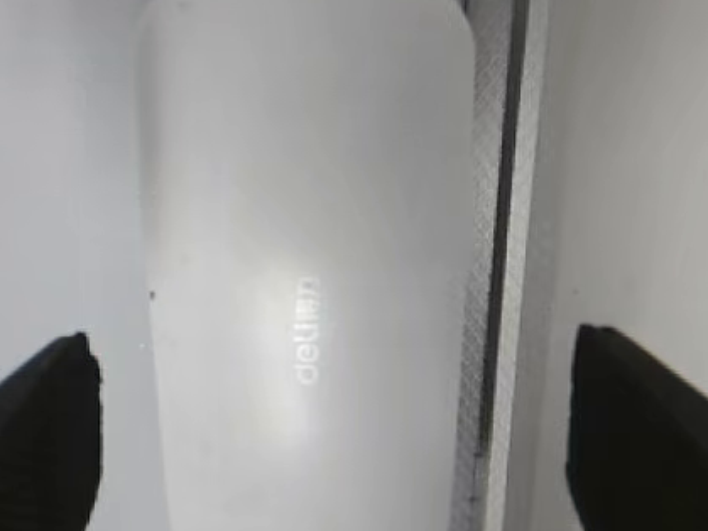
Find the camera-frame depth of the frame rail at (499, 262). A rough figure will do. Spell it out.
twenty centimetres
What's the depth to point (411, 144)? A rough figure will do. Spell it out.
sixteen centimetres
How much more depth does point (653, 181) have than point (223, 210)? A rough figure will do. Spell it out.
three centimetres
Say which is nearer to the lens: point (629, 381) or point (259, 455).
point (629, 381)
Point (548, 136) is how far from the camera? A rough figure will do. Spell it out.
nineteen centimetres
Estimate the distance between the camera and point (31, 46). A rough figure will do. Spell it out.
seventeen centimetres
